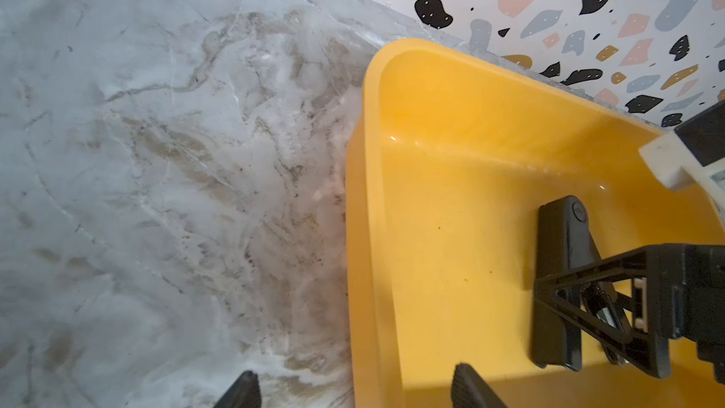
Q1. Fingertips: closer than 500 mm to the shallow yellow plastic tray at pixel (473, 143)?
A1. Yes.

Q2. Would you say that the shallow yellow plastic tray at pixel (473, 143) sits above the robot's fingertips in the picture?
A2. Yes.

